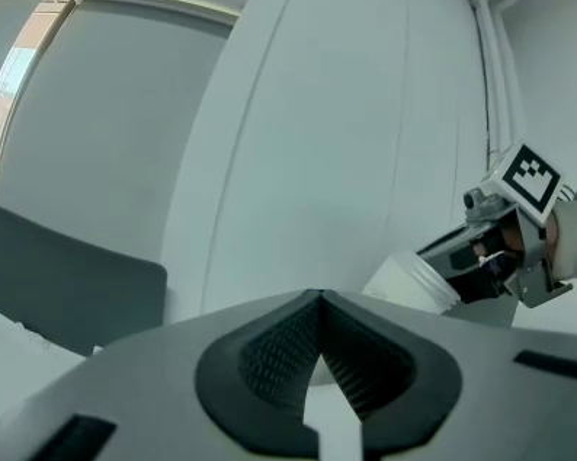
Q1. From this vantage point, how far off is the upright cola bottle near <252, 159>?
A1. can't see any upright cola bottle

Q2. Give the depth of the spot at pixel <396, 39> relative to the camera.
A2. 52.3 centimetres

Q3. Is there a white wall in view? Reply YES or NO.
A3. YES

